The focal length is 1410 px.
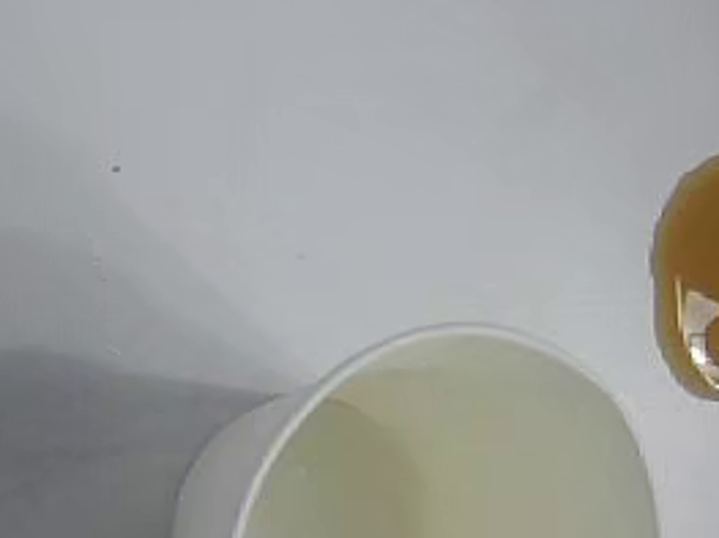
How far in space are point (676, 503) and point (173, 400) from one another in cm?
11.6

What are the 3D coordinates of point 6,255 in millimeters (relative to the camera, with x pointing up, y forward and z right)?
(2, 266, -64)

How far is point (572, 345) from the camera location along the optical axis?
0.306 metres

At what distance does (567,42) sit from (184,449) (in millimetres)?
124

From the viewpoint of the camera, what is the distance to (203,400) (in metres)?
0.276

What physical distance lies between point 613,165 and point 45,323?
0.423 feet

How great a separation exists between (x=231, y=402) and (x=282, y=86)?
0.065 m

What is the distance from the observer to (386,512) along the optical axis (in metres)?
0.284

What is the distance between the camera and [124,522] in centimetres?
26.8

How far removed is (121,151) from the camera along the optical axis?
0.276 m

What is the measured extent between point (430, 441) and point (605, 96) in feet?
0.300

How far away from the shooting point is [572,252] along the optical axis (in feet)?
1.014

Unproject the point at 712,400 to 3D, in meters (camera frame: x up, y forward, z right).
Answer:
(-0.030, 0.317, 0.081)

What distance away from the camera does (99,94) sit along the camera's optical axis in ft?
0.905

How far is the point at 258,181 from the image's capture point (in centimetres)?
28.5

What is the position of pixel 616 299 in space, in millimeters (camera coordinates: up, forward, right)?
(-7, 312, 57)

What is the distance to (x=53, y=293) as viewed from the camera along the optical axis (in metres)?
0.268

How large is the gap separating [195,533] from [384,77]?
4.22 inches
